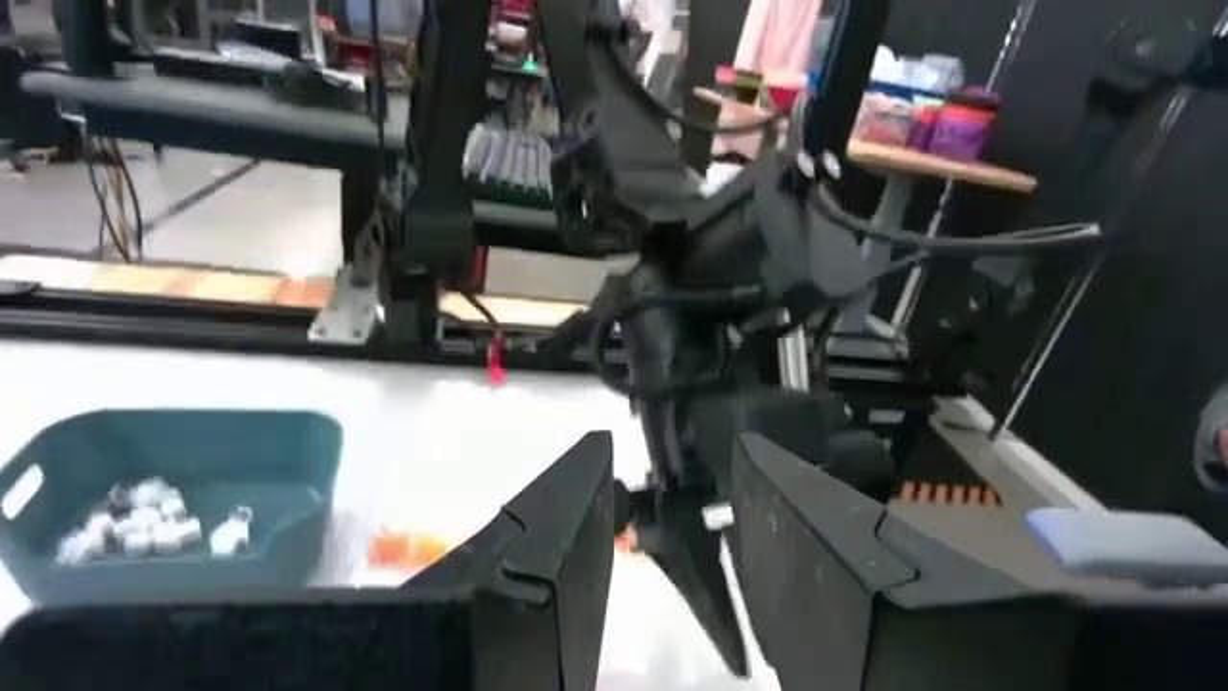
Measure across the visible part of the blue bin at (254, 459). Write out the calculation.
Physical size ≈ 15.7 cm
Edges: (23, 507), (330, 507)
Size in pixels = 330 − 23 = 307 px
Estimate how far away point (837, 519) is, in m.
0.073
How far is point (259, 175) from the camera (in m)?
3.678
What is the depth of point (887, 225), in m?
2.228
